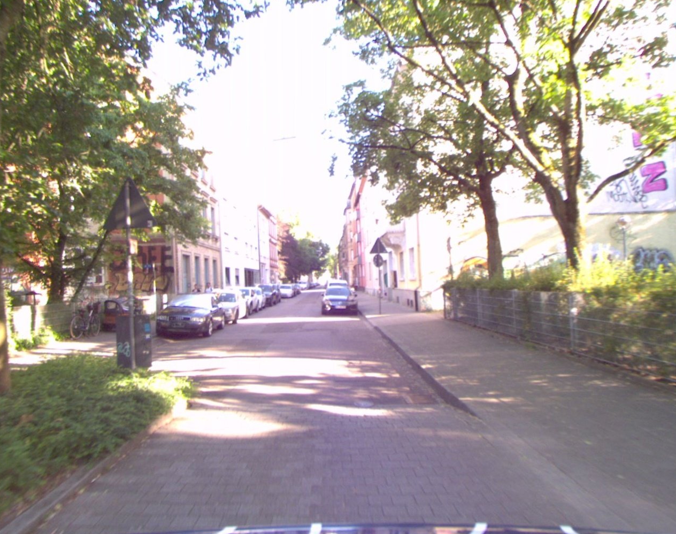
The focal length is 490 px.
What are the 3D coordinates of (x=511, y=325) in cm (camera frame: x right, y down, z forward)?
(399, 137, 1142)

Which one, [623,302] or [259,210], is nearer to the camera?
[623,302]

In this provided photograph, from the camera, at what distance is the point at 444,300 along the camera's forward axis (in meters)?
17.4

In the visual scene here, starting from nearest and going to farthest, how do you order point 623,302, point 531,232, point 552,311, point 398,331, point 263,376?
point 623,302, point 263,376, point 552,311, point 398,331, point 531,232

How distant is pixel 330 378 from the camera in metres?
8.93

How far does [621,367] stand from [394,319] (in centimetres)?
1231

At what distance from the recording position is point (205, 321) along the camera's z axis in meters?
15.5

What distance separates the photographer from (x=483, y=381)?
7.81m

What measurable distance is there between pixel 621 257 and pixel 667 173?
411cm

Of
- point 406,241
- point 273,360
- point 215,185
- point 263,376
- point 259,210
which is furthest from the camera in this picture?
point 259,210

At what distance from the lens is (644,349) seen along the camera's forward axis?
21.9 feet

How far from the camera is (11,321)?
41.7 ft

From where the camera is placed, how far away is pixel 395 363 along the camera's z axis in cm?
1073

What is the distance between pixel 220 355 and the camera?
479 inches

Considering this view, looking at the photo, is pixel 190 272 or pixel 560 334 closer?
pixel 560 334

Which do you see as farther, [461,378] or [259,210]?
[259,210]

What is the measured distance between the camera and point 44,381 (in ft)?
20.5

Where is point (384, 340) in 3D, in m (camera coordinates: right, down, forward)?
(1.34, 2.20, 14.52)

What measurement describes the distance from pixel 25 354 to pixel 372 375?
30.2ft

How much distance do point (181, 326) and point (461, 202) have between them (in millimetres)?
10675

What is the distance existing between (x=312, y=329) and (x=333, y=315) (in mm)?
6612

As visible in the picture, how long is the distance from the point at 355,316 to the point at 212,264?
513 inches

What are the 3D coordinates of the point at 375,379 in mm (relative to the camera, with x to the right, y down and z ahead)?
(665, 2066, 8943)
